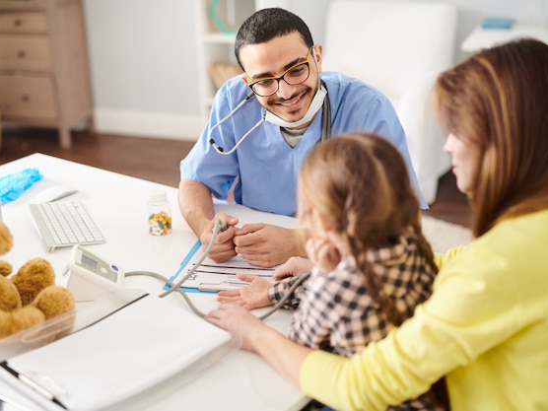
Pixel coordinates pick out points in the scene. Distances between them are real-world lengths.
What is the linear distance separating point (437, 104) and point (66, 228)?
0.89 metres

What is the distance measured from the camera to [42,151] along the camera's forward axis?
4.05 m

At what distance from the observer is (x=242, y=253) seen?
141 centimetres

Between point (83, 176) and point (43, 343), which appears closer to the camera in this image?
point (43, 343)

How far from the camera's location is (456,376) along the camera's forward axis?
1.01 meters

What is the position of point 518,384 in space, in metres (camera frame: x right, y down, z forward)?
(0.35, 0.26, 0.97)

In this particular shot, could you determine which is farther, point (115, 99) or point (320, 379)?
point (115, 99)

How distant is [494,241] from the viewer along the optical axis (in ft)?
3.05

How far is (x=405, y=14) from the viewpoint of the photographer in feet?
11.0

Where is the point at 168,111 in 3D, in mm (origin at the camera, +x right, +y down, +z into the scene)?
(-671, -593, 4307)

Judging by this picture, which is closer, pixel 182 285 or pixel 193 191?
pixel 182 285

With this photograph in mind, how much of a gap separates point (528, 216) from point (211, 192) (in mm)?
975

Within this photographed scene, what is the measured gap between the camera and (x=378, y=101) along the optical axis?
1656 mm

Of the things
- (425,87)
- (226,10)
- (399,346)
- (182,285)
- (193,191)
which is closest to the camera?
(399,346)

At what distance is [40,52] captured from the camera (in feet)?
13.0

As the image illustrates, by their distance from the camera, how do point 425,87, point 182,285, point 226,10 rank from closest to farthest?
point 182,285 < point 425,87 < point 226,10

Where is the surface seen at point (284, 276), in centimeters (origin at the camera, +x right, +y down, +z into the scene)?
(2, 14, 131)

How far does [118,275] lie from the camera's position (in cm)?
127

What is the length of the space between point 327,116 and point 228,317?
656mm

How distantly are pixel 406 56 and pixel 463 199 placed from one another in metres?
0.75

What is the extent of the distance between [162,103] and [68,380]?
3.47m

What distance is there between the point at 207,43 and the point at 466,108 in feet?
9.82

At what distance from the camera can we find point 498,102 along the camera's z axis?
3.08 feet
